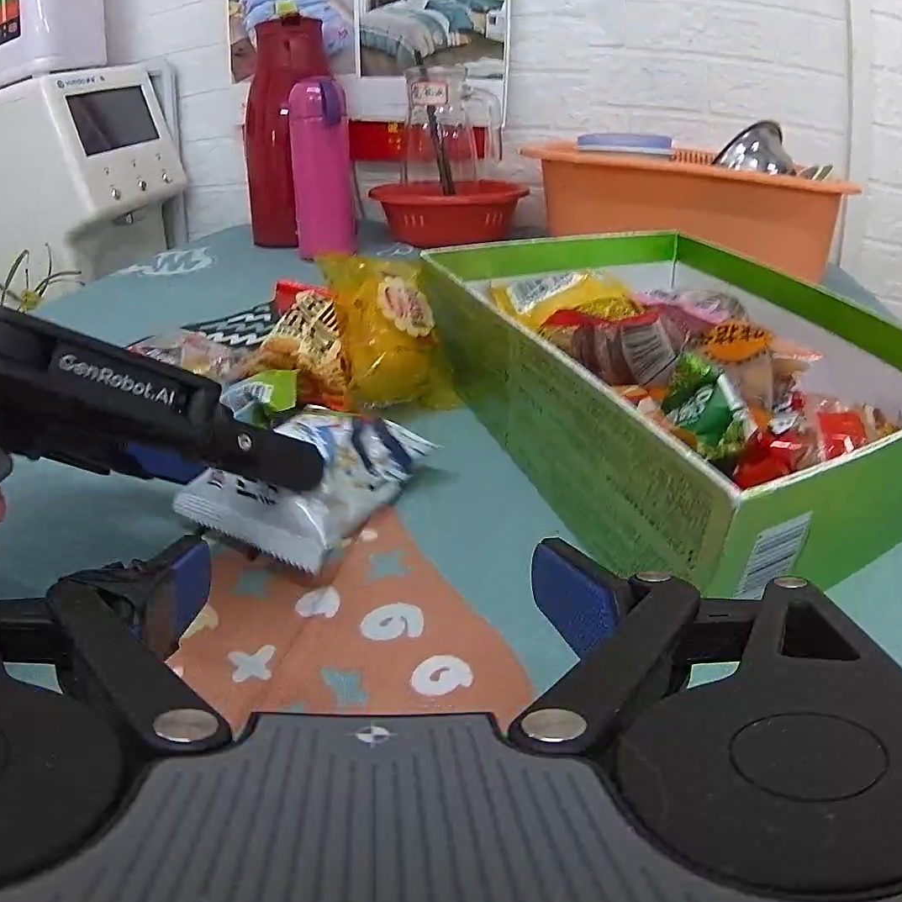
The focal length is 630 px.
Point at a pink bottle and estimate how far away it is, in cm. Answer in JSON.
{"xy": [317, 104], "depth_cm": 59.2}
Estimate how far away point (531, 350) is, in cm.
25.2
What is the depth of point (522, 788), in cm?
4.7
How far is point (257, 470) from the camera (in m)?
0.189
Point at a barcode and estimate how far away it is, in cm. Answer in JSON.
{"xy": [648, 350], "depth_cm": 28.3}
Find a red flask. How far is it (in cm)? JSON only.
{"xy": [288, 43], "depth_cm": 65.5}
